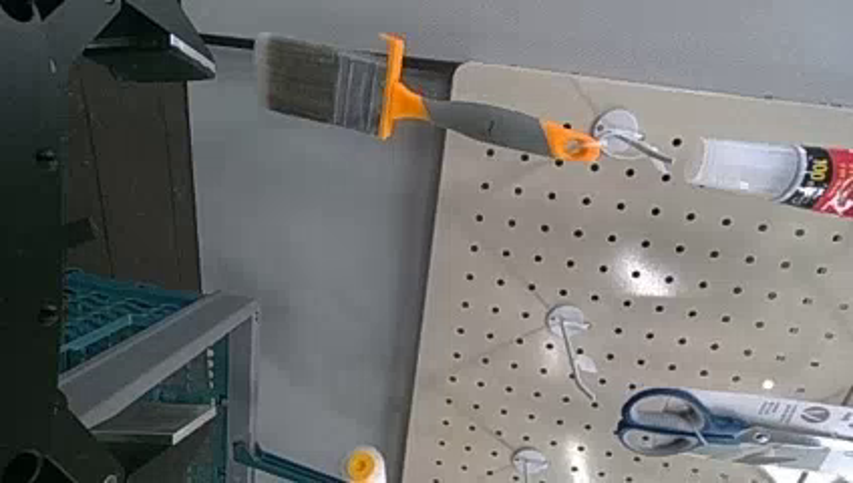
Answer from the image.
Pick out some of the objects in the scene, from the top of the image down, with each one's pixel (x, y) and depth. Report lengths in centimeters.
- metal pegboard hook: [612, 115]; 34.9 cm
- white caulk tube: [819, 180]; 25.4 cm
- beige pegboard: [678, 284]; 38.3 cm
- teal plastic basket: [101, 312]; 27.2 cm
- metal pegboard hook: [566, 323]; 40.8 cm
- gray metal frame: [111, 381]; 19.6 cm
- metal pegboard hook: [530, 461]; 47.0 cm

